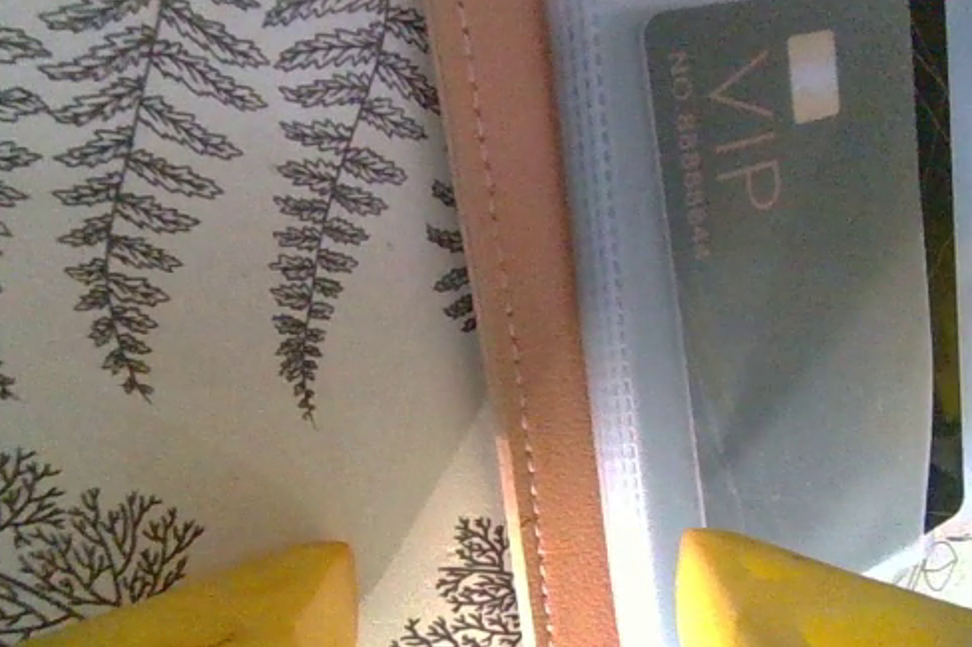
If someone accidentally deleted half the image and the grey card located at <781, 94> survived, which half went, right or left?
left

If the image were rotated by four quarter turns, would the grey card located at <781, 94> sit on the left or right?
right

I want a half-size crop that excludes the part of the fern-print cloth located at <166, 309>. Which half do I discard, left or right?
left

